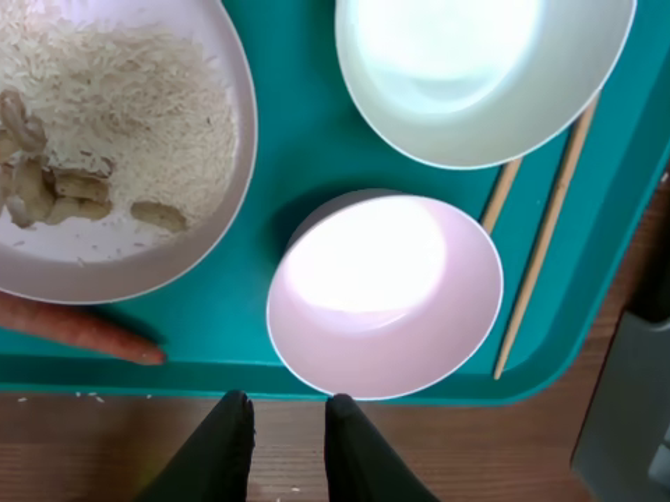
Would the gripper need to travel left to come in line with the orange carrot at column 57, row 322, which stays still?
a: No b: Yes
b: Yes

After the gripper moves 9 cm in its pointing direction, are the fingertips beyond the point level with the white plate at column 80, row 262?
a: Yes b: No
b: No

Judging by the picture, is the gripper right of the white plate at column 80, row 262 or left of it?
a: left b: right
b: right

